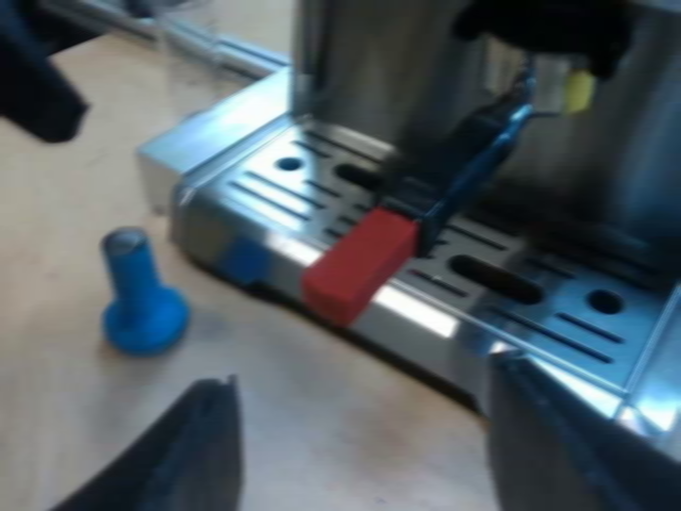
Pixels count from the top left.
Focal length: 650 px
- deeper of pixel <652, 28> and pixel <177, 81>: Pixel <177, 81>
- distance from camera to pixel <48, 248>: 47 centimeters
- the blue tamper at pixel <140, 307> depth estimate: 38 centimeters
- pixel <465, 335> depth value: 33 centimeters
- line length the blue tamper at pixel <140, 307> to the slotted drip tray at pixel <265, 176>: 12 centimeters
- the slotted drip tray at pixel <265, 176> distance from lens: 43 centimeters
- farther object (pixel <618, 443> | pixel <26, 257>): Pixel <26, 257>
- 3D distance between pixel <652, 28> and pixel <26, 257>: 41 centimeters
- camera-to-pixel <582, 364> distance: 32 centimeters
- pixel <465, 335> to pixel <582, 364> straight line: 6 centimeters
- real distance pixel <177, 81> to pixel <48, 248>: 18 centimeters
